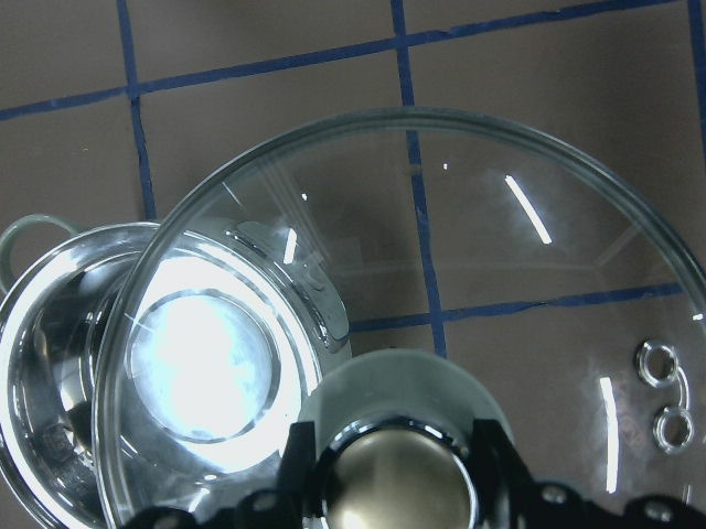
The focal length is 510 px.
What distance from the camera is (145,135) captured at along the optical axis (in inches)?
18.24

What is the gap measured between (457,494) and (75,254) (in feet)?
0.999

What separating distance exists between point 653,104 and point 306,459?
16.63 inches

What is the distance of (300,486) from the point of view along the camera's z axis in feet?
0.394

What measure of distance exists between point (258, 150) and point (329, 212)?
0.236m

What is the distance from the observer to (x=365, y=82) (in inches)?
17.32

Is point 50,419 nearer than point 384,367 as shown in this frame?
No

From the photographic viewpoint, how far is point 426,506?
0.430ft

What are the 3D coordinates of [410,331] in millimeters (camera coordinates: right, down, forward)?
(49, 58, 448)

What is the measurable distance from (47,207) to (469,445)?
47.5 centimetres

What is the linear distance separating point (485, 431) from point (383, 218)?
31.0 cm

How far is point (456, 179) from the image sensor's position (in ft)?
1.364

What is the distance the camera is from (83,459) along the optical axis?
1.265 feet

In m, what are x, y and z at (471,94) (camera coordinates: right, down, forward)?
(0.098, -0.143, 0.431)

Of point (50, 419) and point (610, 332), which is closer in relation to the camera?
point (50, 419)

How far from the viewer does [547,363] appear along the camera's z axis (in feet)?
1.435

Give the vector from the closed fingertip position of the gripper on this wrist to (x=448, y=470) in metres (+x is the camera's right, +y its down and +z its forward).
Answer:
(0.012, -0.004, -0.027)

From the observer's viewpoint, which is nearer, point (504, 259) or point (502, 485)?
point (502, 485)

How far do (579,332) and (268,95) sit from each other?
13.23 inches

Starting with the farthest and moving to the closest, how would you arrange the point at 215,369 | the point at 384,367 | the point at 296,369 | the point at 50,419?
the point at 50,419 > the point at 296,369 > the point at 215,369 > the point at 384,367

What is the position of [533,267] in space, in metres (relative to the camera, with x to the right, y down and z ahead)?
(0.150, 0.002, 0.434)

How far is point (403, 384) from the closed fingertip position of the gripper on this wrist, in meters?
0.024

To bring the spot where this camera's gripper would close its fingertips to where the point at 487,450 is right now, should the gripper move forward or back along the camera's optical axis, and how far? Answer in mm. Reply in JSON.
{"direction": "back", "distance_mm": 21}

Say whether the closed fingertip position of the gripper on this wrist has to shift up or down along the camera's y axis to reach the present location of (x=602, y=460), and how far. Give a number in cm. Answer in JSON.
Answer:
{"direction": "down", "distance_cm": 11.0}

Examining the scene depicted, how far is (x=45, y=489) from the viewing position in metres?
0.357

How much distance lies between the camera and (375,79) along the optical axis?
439 mm

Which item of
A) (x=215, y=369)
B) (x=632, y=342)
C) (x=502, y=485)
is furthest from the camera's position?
(x=632, y=342)
